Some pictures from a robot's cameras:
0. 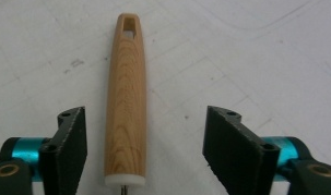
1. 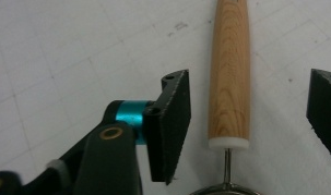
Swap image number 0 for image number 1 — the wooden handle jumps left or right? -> Right
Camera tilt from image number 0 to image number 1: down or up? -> Down
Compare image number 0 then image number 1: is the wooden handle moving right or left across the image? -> Right
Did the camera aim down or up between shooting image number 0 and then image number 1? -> Down
